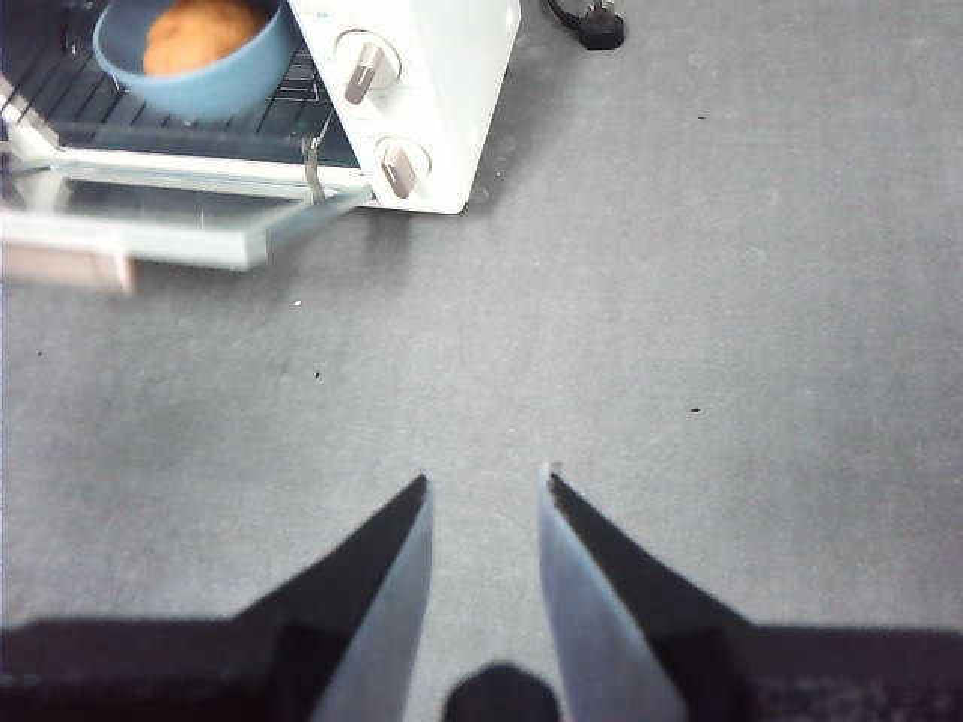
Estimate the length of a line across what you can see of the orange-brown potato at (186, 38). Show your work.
Actual size ~ 6.7 cm
Edge pixels: (146, 38), (252, 38)
Size in pixels = 252 - 146 = 106 px
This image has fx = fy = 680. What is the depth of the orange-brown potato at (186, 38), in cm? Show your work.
Distance = focal length * actual size / size in pixels = 680 * 6.7 / 106 = 43.0 cm
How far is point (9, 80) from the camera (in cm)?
44.5
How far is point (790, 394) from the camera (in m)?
0.409
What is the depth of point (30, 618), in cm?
40.4
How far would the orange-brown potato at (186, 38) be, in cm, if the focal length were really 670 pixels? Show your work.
Distance = focal length * actual size / size in pixels = 670 * 6.7 / 106 = 42.3 cm
